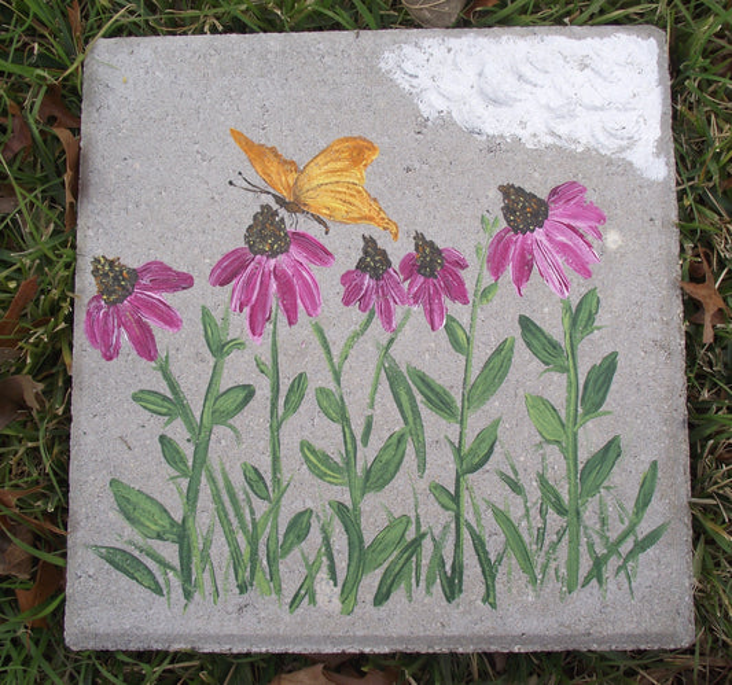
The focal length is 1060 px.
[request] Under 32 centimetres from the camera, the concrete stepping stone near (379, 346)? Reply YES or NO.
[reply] NO
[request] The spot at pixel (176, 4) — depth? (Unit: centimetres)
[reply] Depth: 56.9 centimetres.
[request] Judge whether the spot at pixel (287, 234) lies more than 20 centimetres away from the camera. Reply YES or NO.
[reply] YES
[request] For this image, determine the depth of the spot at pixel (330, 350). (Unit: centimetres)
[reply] The depth is 52.0 centimetres.
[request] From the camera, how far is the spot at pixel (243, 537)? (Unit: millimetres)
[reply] It's about 513 millimetres away.
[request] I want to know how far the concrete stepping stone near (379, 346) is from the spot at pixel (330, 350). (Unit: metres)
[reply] 0.024 metres
